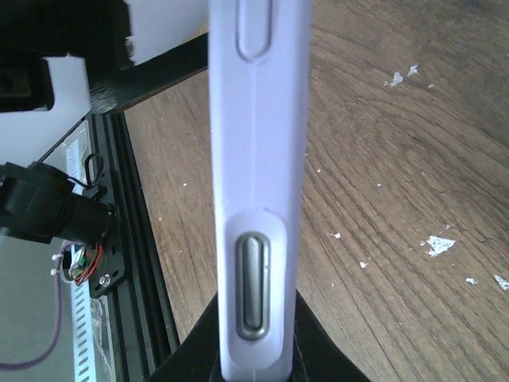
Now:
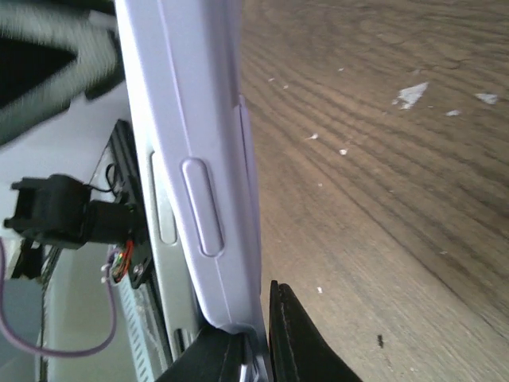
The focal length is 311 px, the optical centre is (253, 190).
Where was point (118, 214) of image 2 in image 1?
[95, 215]
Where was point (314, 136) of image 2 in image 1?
[337, 235]
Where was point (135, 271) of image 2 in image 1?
[101, 282]
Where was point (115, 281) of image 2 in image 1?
[68, 279]
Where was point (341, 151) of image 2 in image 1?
[361, 263]
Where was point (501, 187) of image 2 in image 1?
[496, 365]
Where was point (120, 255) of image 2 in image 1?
[82, 252]
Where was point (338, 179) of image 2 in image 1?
[351, 288]
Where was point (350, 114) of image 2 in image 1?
[377, 233]
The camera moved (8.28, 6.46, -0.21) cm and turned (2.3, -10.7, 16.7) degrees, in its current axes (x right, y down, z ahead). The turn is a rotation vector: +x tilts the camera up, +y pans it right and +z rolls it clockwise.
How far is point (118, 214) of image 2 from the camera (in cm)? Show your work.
Match in image 1: (95, 215)
Lens distortion: small
Without the rotation = (95, 215) rotated by (-2.3, 10.7, -16.7) degrees = (175, 259)
Parallax in x = 175 − 118 = 57 px
Pixels from centre = 175 − 253 = -78 px
Depth = (focal length × move right − pixels from centre × move ahead) / parallax = (311 × 8.28 − (-78) × (-0.21)) / 57 = (2575.08 − 16.38) / 57 = 2558.7 / 57 = 44.9 cm
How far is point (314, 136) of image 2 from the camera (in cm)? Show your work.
Match in image 1: (337, 235)
Lens distortion: small
Without the rotation = (337, 235) rotated by (-2.3, 10.7, -16.7) degrees = (416, 214)
Parallax in x = 416 − 314 = 102 px
Pixels from centre = 416 − 253 = 163 px
Depth = (focal length × move right − pixels from centre × move ahead) / parallax = (311 × 8.28 − 163 × (-0.21)) / 102 = (2575.08 − (-34.23)) / 102 = 2609.31 / 102 = 25.6 cm
